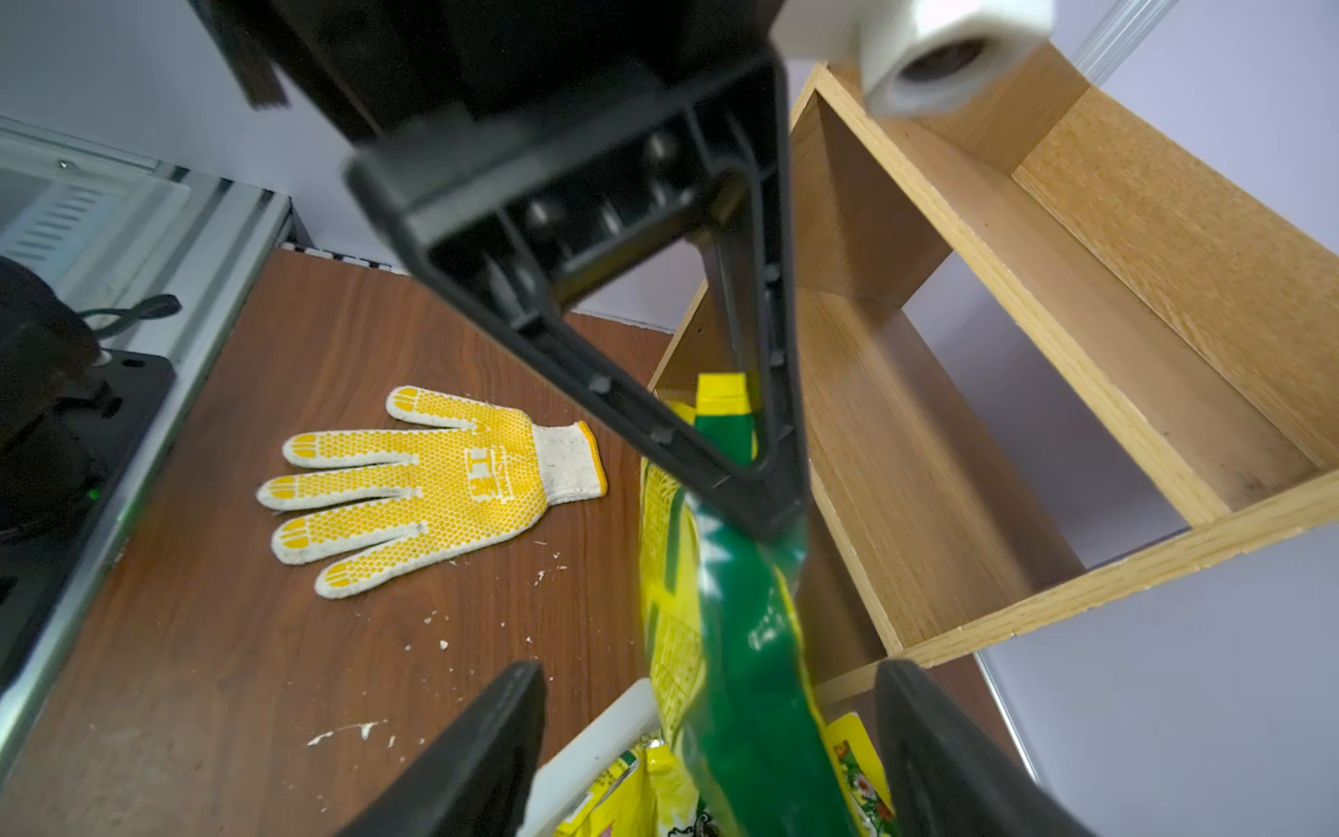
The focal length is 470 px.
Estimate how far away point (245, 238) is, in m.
0.435
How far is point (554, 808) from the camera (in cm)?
21.6
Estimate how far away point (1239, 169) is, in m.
0.424
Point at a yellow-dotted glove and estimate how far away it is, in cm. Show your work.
Pixel: (467, 483)
Endpoints: (396, 389), (455, 556)
Apparent size = √((455 − 396)² + (556 − 389)²) = 177 px
Physical size ≈ 14.9 cm
Distance from the camera = focal length × physical size ÷ apparent size = 470 × 14.9 ÷ 177 = 39.6 cm
